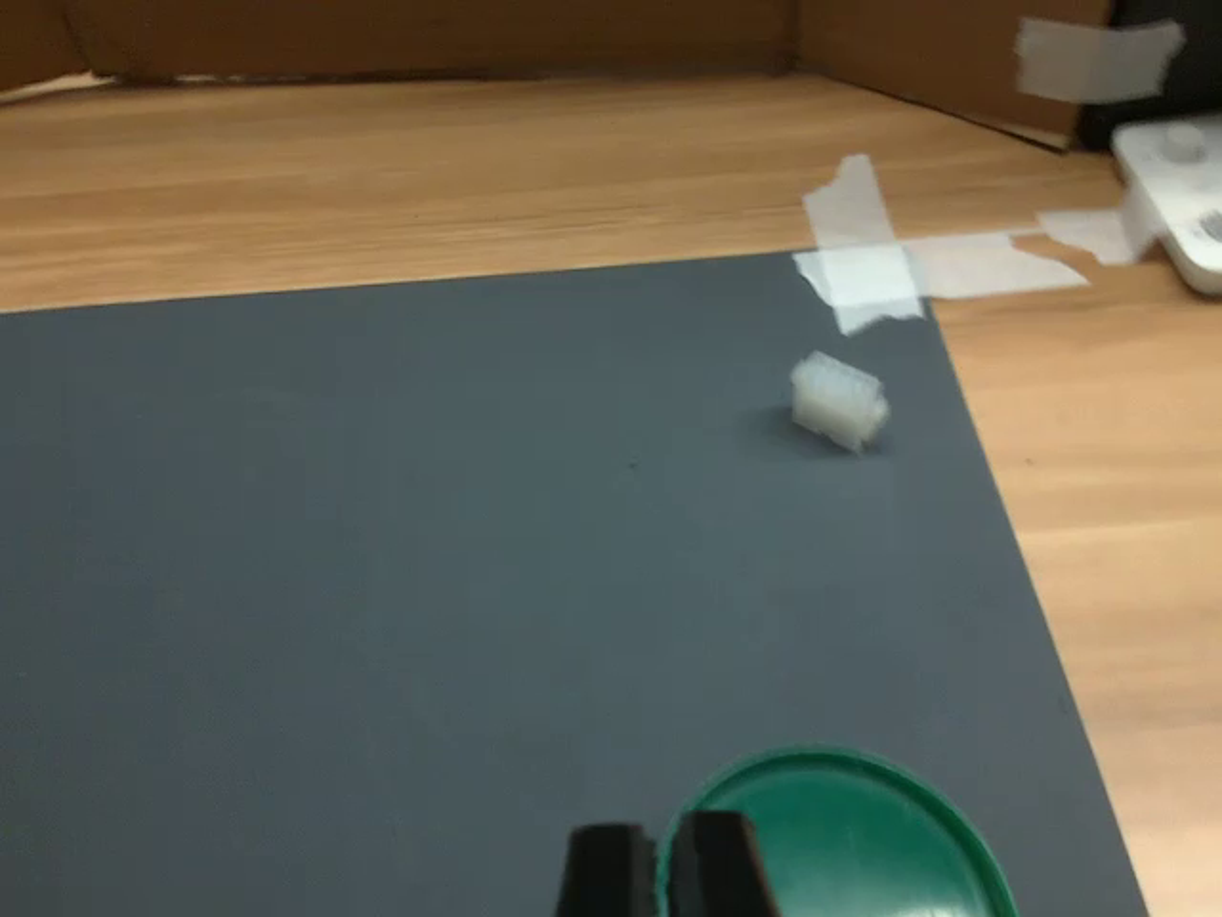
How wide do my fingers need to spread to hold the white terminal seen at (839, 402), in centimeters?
3.2 centimeters
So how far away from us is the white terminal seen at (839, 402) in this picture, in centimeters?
36.5 centimeters
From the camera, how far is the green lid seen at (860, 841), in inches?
11.6 inches
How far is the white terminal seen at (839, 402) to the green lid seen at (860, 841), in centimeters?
13.5 centimeters
